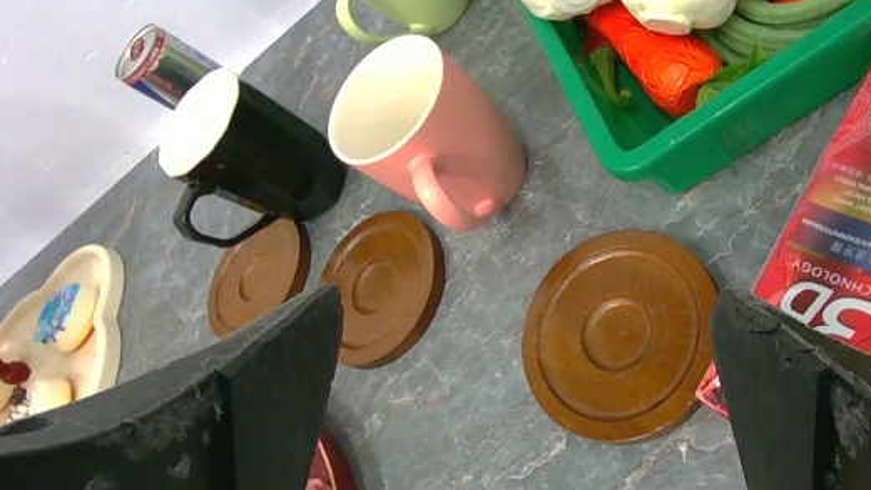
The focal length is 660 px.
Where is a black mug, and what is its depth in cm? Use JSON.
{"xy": [231, 144], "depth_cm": 43.0}
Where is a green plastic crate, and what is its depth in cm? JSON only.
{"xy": [674, 149], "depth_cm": 29.6}
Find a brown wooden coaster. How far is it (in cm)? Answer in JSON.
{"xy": [388, 266], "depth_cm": 44.3}
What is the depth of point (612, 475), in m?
0.313
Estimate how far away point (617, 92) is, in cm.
39.7
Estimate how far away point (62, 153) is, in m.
0.755
